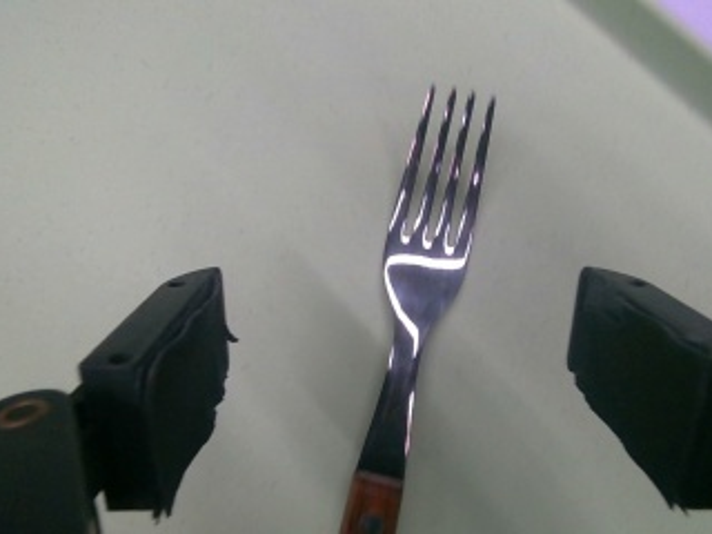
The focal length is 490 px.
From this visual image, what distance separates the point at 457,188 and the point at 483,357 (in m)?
0.052

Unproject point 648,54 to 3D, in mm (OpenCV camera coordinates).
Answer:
(93, -67, 152)

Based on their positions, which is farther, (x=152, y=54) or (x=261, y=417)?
(x=152, y=54)

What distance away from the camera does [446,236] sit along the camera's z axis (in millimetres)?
147

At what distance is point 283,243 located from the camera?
148 millimetres

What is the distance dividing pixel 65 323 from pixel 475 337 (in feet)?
0.398

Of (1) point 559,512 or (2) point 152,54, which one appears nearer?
(1) point 559,512

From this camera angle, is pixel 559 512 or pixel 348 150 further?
pixel 348 150

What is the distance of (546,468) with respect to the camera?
131 mm

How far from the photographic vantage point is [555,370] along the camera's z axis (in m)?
0.137

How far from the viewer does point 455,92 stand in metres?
0.157

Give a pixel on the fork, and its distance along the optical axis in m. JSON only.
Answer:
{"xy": [428, 268], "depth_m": 0.144}

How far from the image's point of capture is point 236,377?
5.48 inches

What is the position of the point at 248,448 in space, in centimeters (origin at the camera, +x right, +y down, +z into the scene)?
(-3.0, 5.1, 13.5)

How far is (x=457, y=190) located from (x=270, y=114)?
0.214ft

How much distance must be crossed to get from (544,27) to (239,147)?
0.109 metres

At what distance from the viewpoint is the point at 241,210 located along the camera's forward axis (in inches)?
5.92

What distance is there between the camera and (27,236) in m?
0.150
